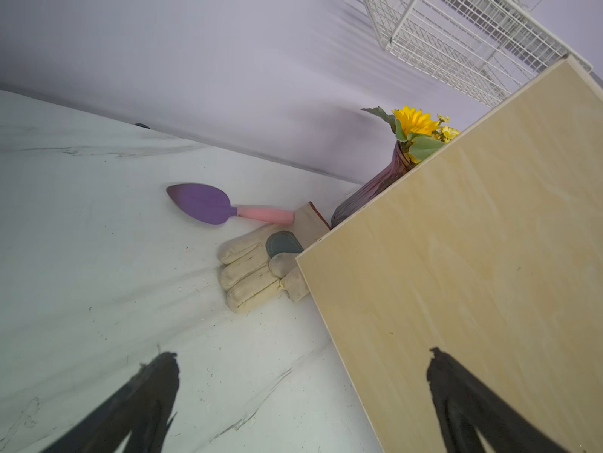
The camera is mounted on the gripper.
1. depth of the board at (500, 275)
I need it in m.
The board at (500, 275) is at a depth of 0.196 m.
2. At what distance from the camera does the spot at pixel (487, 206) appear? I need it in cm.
The camera sees the spot at pixel (487, 206) at a depth of 19.7 cm.
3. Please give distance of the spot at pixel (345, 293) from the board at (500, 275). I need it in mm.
The distance of the spot at pixel (345, 293) from the board at (500, 275) is about 150 mm.
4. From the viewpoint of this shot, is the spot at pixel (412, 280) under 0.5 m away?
yes
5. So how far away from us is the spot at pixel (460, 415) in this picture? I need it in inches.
The range from the camera to the spot at pixel (460, 415) is 3.2 in.
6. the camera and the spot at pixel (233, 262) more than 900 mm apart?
no
